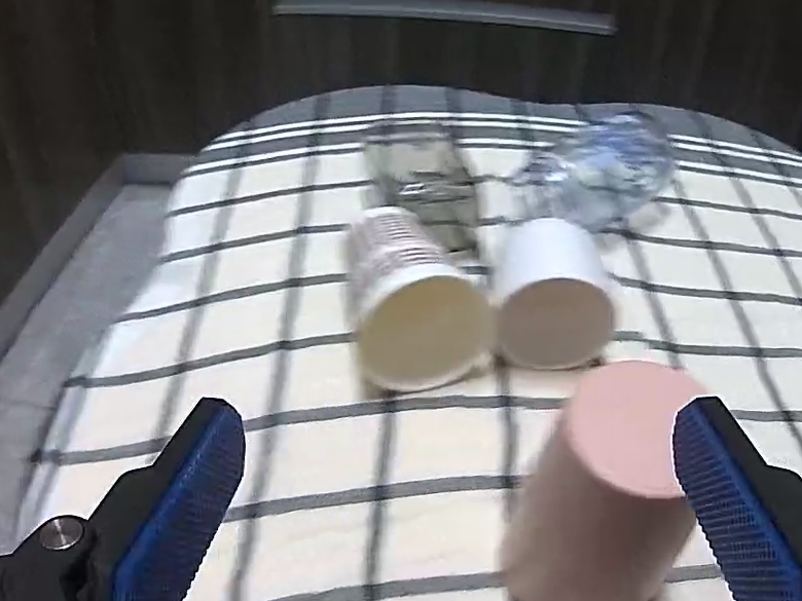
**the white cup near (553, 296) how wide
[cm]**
6.1 cm

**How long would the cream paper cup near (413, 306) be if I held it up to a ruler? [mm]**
107 mm

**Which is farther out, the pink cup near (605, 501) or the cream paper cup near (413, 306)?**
the cream paper cup

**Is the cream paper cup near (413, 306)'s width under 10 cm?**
yes

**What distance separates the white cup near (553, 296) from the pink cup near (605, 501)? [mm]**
148 mm

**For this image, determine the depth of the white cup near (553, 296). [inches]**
12.5 in

